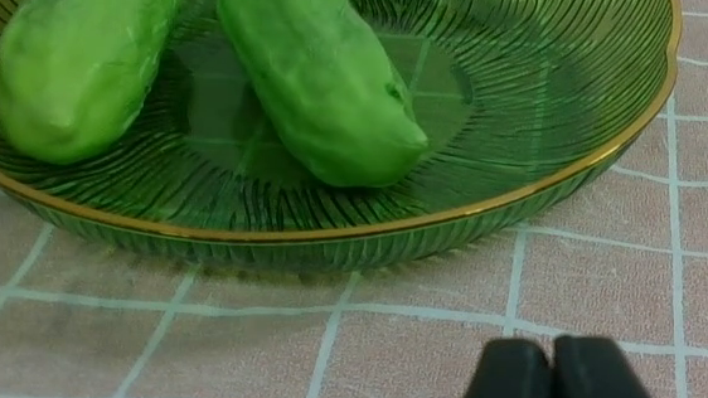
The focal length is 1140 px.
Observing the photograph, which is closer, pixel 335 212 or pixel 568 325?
pixel 568 325

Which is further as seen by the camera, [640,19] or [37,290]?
[640,19]

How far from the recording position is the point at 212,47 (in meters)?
0.456

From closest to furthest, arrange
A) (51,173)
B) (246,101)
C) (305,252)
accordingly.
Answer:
(305,252)
(51,173)
(246,101)

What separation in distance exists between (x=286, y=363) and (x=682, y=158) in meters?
0.158

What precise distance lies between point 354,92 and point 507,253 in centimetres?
6.9

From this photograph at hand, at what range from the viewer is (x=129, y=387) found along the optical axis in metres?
0.320

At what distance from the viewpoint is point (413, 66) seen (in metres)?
0.440

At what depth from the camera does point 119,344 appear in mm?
332

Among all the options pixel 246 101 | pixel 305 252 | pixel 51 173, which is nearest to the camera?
pixel 305 252

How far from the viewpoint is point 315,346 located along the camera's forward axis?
0.326 meters

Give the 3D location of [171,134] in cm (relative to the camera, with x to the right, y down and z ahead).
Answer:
(-6.3, -2.3, 41.1)

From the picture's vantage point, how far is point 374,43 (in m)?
0.370

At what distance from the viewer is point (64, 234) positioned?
371mm

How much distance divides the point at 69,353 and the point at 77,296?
2.3cm

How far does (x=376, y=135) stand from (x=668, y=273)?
99 millimetres

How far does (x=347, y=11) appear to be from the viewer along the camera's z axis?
1.257 feet

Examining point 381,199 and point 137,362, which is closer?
point 137,362

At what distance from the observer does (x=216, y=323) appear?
0.337 meters

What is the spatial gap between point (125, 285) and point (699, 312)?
0.169m

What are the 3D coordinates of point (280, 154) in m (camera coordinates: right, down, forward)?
(-0.025, -0.016, 0.400)

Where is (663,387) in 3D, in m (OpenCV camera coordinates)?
(0.084, 0.052, 0.307)

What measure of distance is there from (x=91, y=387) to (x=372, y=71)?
4.81 inches
